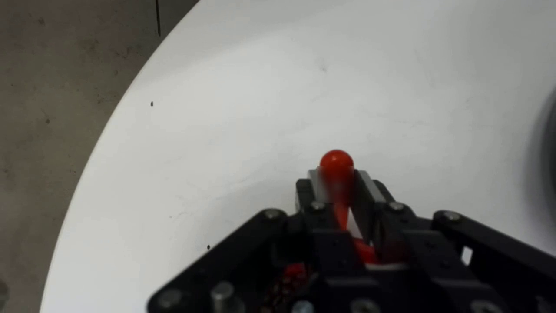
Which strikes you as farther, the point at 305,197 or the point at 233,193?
the point at 233,193

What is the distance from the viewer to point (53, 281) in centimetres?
25.9

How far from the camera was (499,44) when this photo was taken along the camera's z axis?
0.827ft

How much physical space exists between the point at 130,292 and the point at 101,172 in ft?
0.33

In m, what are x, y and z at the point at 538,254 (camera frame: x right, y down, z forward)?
(0.083, 0.031, 0.102)

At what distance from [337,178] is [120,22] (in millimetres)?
1172

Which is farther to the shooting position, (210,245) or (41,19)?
(41,19)

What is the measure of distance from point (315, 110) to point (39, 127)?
3.745 ft

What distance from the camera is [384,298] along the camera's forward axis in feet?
0.25

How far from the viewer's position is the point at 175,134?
26.6cm

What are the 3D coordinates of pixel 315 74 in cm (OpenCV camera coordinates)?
(3.1, -6.8, 26.2)

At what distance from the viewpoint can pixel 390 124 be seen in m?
0.25

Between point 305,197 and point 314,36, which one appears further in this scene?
point 314,36

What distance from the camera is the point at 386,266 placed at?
100 millimetres

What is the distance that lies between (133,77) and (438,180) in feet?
3.44

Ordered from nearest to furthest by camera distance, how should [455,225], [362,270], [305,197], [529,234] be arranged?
1. [362,270]
2. [455,225]
3. [305,197]
4. [529,234]

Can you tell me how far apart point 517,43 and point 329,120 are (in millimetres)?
159

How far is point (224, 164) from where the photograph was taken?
25.9cm

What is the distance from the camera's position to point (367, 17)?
264 mm

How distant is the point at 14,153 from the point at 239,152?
3.771 ft

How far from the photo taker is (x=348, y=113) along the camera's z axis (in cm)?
25.6

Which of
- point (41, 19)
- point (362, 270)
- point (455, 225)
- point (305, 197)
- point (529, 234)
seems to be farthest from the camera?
point (41, 19)

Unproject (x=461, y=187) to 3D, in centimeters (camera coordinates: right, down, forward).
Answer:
(13.9, 2.2, 24.1)
